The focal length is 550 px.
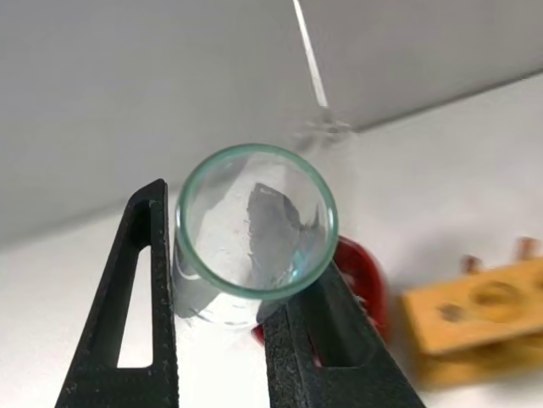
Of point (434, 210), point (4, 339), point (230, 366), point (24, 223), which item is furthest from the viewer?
point (24, 223)

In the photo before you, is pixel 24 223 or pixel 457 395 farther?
pixel 24 223

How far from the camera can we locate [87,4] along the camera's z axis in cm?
33.8

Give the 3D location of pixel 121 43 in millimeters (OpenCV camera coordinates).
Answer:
(-104, -111, 369)

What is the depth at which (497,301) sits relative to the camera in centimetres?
31.3

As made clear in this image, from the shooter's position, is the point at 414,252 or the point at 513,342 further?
the point at 414,252

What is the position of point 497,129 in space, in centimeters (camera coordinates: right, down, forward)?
(17.1, -5.7, 46.6)

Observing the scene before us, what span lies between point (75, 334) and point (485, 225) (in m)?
0.340

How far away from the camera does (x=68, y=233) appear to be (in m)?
0.524

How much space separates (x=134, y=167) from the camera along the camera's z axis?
480 millimetres

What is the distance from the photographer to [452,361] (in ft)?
1.205

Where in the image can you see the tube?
(253, 221)

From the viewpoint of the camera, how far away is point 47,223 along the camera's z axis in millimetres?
526

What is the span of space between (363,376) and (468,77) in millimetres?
434

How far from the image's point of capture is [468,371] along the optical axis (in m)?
0.363

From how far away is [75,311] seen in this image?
474mm

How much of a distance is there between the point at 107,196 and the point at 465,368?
1.079 ft

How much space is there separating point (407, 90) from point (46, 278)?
14.41 inches
